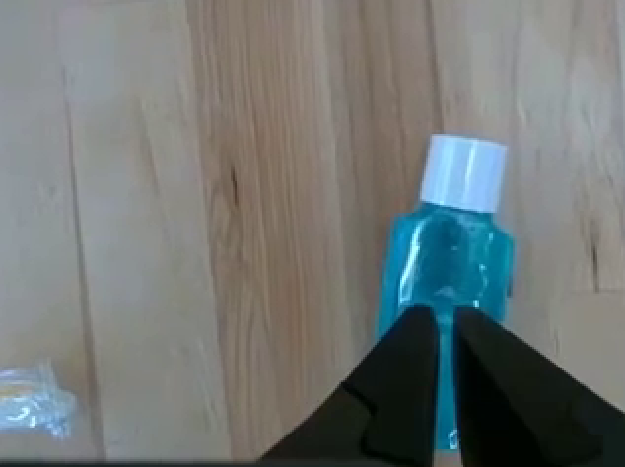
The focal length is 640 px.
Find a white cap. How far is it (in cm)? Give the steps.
Location: (464, 178)
Edge pixels: (427, 166), (501, 180)
Span in pixels = √((501 − 427)² + (180 − 166)²) = 75 px
Physical span ≈ 2.1 cm
Distance from the camera = focal length × physical span / span in pixels = 640 × 2.1 / 75 = 17.9 cm
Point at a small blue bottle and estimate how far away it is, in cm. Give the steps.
Location: (450, 257)
Edge pixels: (383, 280), (505, 302)
Span in pixels = √((505 − 383)² + (302 − 280)²) = 124 px
Physical span ≈ 3.6 cm
Distance from the camera = focal length × physical span / span in pixels = 640 × 3.6 / 124 = 18.6 cm
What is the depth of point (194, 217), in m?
0.21
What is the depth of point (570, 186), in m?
0.19
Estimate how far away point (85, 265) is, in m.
0.21
